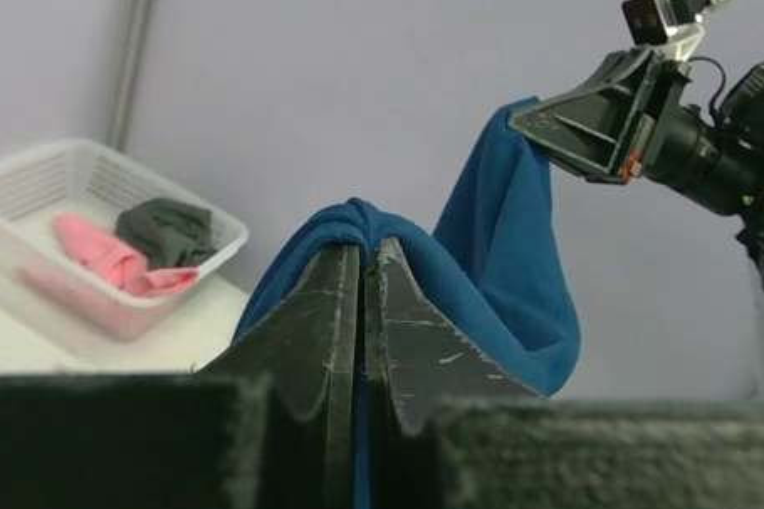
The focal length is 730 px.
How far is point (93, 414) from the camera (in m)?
0.033
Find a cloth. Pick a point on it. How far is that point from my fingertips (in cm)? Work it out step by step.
Where the fingertips would meet: at (359, 252), depth ≈ 14.9 cm
Cloth: at (162, 225), depth ≈ 108.4 cm
Ahead = object depth - fingertip depth = 108.4 - 14.9 = 93.5 cm
Right of the fingertips ≈ -29.5 cm
Down from the fingertips ≈ 8.2 cm
Total distance = sqrt(ahead^2 + right^2 + down^2) = sqrt(93.5^2 + (-29.5)^2 + 8.2^2) = 98.4 cm
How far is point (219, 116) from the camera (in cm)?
115.6
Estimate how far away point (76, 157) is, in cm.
117.3
